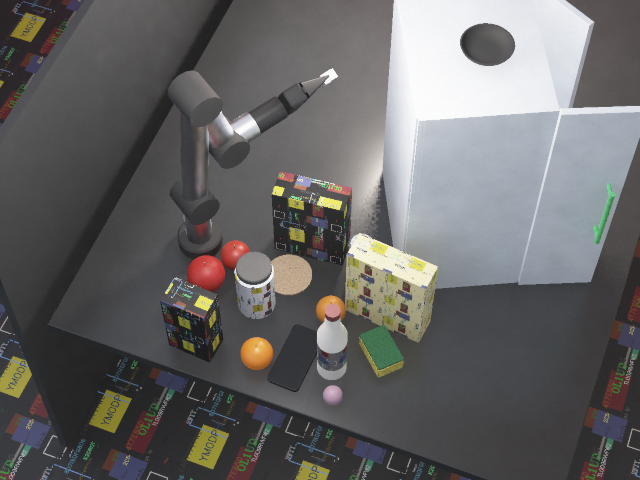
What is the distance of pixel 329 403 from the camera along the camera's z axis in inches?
101.27

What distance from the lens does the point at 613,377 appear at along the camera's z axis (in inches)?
132.60

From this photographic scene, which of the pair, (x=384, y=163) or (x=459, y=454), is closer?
(x=459, y=454)

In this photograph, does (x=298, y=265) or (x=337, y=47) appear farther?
(x=337, y=47)

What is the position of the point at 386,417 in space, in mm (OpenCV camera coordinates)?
(133, 354, 2579)

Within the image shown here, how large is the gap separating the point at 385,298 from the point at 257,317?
282 mm

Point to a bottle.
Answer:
(332, 345)

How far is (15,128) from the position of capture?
243.1cm

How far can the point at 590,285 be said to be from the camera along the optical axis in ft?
9.009

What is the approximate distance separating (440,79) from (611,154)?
1.147ft

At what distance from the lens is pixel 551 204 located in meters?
2.493

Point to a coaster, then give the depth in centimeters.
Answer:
(291, 274), 275.6 centimeters

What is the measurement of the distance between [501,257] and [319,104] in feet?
2.050

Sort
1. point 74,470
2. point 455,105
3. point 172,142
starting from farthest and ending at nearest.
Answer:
point 74,470
point 172,142
point 455,105

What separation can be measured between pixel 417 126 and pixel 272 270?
503mm

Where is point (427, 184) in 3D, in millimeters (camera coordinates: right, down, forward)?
(201, -104, 2415)

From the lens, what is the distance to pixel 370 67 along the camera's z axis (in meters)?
3.076

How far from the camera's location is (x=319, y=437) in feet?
10.747

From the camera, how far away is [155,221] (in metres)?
2.835
